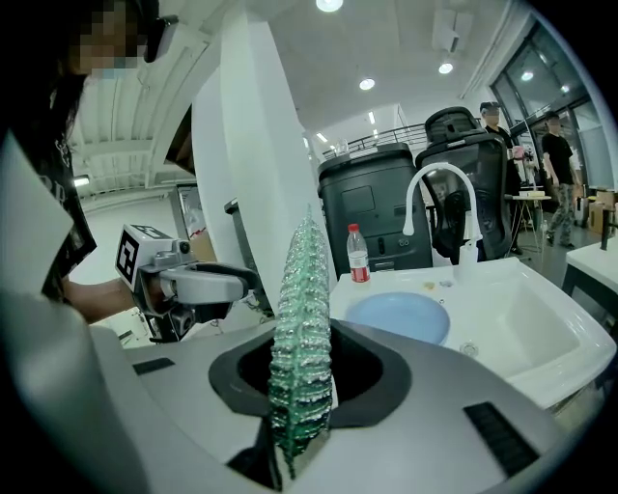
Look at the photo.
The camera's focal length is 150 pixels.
At which pixel can you see a plate, and how far away, in centimetres? It may not be in the frame, in which case answer "n/a".
(398, 317), 33.4 centimetres
How far off is the red-capped bottle from whoever took this picture in centimetres? It may not be in the frame, in which case answer "n/a".
approximately 45.0 centimetres
